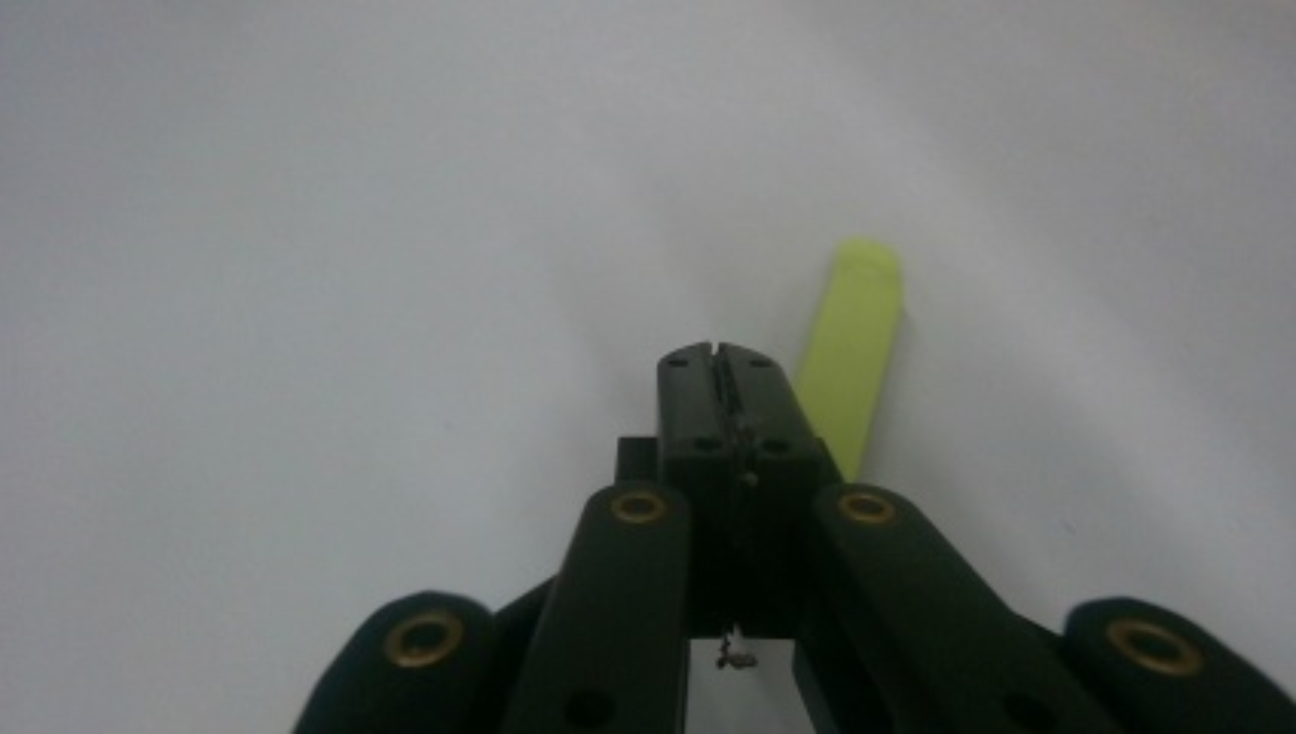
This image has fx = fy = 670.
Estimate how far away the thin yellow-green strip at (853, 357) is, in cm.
12.3
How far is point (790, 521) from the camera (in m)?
0.076
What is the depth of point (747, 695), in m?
0.094
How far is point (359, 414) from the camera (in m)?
0.126
